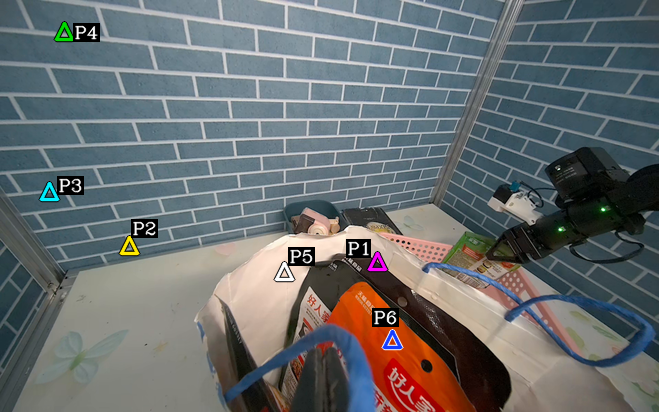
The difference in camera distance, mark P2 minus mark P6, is 35.5 cm.
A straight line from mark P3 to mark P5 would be 53.7 cm long.
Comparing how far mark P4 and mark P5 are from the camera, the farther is mark P4.
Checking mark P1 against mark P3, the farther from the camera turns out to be mark P3.
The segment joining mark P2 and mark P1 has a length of 60.5 cm.
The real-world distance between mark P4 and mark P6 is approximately 61.6 cm.
